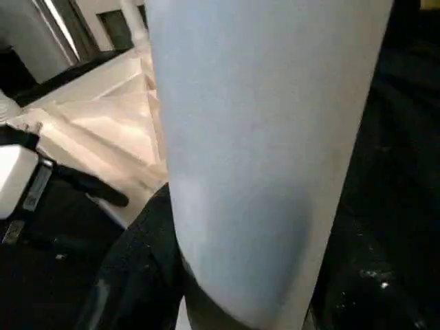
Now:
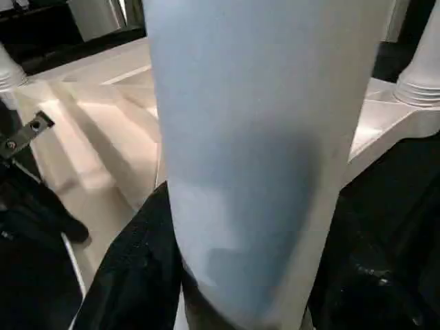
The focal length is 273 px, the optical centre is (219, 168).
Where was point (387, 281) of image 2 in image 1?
on the gripper
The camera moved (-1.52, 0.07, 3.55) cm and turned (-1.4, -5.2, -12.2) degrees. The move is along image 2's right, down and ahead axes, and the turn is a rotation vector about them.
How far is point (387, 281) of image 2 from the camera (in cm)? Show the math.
In image 1: it moves with the camera, so can't triangulate
Depth: about 5.7 cm
